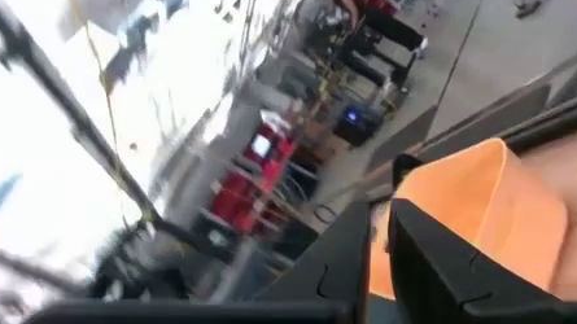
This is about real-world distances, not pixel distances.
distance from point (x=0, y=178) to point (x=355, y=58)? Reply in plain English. Looks like 11.2 ft.
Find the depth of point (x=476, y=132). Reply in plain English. Approximately 8.1 ft.
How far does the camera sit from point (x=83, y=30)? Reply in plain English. I'd estimate 11.5 ft.
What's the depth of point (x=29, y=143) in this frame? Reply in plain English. It's 11.6 ft away.
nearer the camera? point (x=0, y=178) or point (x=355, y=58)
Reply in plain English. Point (x=0, y=178) sits closer.
